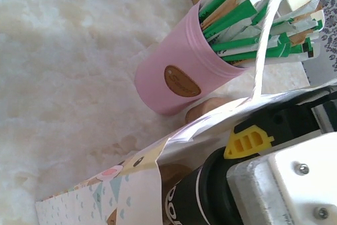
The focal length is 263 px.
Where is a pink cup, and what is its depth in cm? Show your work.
Position in the image: (186, 76)
Opposite edges: (162, 41), (202, 97)
Apparent span = √((202 − 162)² + (97 − 41)²) = 69 px
Physical span ≈ 9.4 cm
Depth = focal length × physical span ÷ apparent span = 263 × 9.4 ÷ 69 = 35.8 cm
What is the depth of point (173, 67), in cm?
33.9
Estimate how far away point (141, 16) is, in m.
0.464
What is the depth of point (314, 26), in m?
0.271
